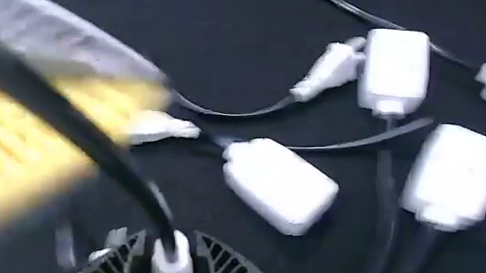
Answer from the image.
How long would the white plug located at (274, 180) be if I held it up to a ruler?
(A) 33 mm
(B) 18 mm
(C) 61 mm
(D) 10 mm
C
